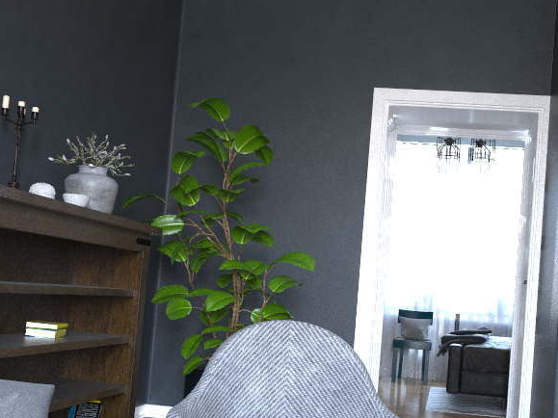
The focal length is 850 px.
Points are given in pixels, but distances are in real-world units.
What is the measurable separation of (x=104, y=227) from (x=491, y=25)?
3043mm

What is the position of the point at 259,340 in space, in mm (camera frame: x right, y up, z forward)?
(-55, -378, 2450)

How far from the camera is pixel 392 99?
5.59 metres

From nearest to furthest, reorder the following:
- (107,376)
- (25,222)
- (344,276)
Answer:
1. (25,222)
2. (107,376)
3. (344,276)

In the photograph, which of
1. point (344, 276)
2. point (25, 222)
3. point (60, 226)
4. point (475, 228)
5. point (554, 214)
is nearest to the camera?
point (25, 222)

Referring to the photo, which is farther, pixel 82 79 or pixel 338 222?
pixel 338 222

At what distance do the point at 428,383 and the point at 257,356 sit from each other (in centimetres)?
727

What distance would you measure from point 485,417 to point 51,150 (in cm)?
426

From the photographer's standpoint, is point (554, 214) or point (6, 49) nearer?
point (6, 49)

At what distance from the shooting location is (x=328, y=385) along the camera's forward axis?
2.42 meters

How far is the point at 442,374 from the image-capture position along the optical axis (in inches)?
383

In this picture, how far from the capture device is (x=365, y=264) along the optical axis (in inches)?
217

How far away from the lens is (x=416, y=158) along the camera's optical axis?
398 inches

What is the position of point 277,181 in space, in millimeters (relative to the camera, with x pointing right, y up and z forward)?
(-10, 181, 5720)

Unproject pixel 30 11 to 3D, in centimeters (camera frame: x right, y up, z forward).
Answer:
(-111, 88, 397)

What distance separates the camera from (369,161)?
557cm

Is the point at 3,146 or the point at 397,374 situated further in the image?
the point at 397,374

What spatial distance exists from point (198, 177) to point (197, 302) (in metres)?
0.84

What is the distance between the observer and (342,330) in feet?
18.1

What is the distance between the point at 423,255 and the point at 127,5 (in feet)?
18.9

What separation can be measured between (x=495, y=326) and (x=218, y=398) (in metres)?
7.88

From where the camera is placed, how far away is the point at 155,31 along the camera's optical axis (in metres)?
5.52

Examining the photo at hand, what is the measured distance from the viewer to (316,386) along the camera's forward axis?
2433mm
